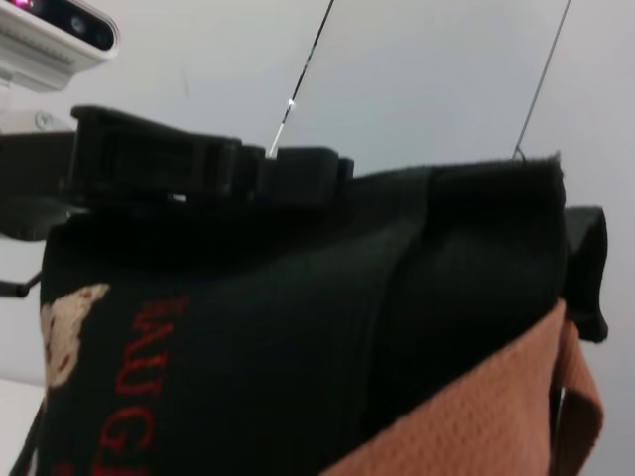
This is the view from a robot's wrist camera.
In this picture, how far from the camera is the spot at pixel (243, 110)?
~88 centimetres
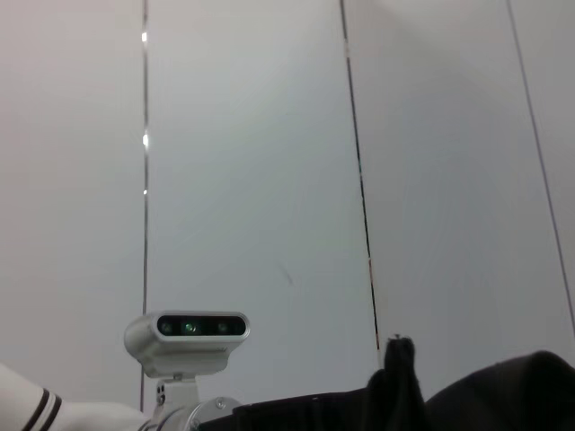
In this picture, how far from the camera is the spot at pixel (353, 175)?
~104 centimetres
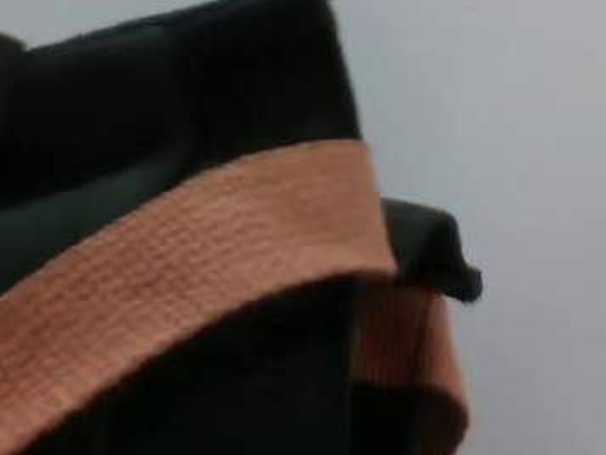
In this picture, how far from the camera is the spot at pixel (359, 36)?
~70 centimetres
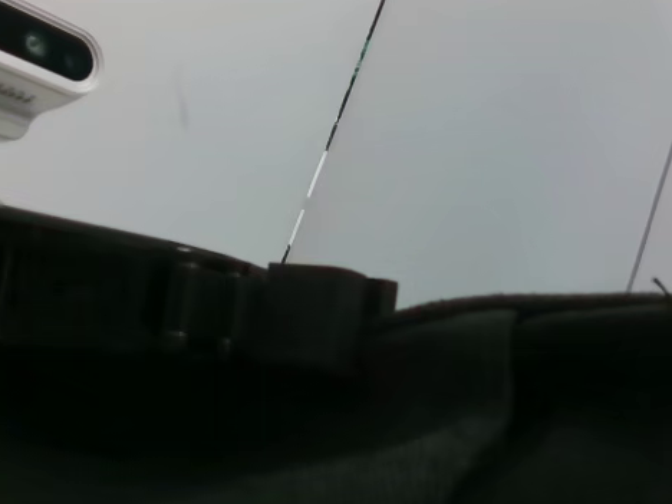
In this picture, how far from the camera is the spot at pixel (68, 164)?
~78 centimetres
